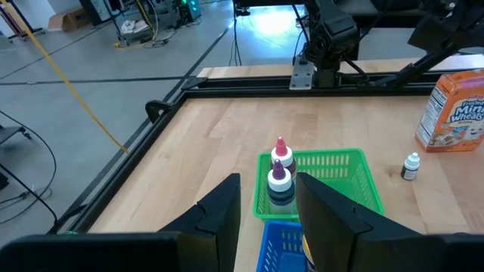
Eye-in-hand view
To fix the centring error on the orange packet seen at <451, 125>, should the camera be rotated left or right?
Right
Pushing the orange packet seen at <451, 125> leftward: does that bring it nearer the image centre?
Yes
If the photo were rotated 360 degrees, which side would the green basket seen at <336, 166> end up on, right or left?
Right
